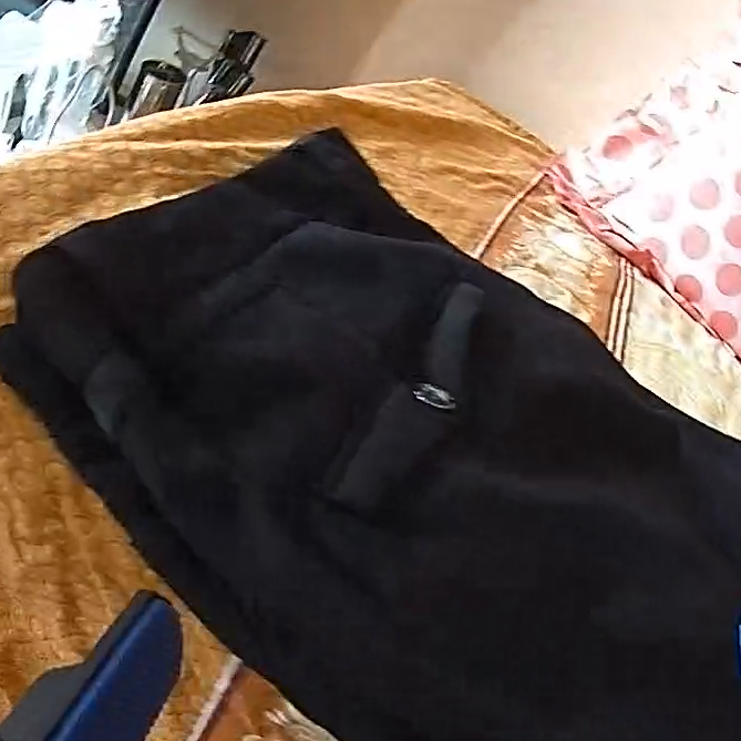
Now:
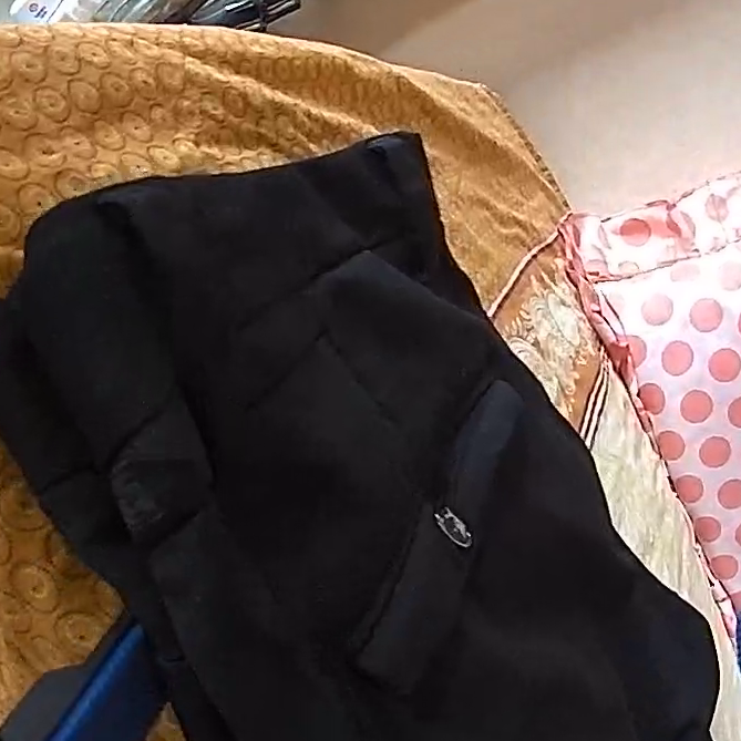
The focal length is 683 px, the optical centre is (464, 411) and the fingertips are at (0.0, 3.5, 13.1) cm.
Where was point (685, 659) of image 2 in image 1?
out of view
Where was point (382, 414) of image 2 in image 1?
[342, 327]
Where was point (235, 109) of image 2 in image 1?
[181, 164]
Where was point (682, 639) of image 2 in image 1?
out of view
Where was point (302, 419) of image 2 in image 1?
[259, 341]
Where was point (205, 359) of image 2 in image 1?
[144, 315]
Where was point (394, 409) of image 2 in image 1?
[355, 321]
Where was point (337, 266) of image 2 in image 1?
[282, 237]
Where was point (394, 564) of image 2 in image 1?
[358, 423]
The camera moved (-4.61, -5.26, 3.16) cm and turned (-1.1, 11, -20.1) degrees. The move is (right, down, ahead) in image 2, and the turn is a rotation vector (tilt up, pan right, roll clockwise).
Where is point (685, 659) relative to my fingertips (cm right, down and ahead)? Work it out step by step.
Same point in image 1: out of view, so can't triangulate
Depth ≈ 34.3 cm
Right of the camera ≈ 12.1 cm
Down from the camera ≈ 13.6 cm
From the fingertips = (right, down, depth) - fingertips = (12.1, 13.6, 34.3) - (0.0, 3.5, 13.1) = (12.1, 10.1, 21.2) cm
Would the fingertips close on that exact spot? no
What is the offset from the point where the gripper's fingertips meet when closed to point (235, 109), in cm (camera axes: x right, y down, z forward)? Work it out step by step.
Same point in image 1: (181, 164)
Lens distortion: large, but it has little effect on this depth
Corrected for the turn = (181, 164) rotated by (1.1, -11, 20.1) degrees = (132, 11)
Disparity in x = 132 - 235 = -103 px
Pixels from centre = 132 - 464 = -332 px
Depth = (focal length × move right - pixels from centre × move ahead) / disparity = (683 × (-4.61) - (-332) × 3.16) / (-103) = (-3148.63 - (-1049.12)) / (-103) = -2099.51 / (-103) = 20.4 cm
Right of the camera ≈ -7.7 cm
Down from the camera ≈ -10.1 cm
From the fingertips = (right, down, depth) - fingertips = (-7.7, -10.1, 20.4) - (0.0, 3.5, 13.1) = (-7.7, -13.6, 7.3) cm
Would the fingertips close on that exact spot? no
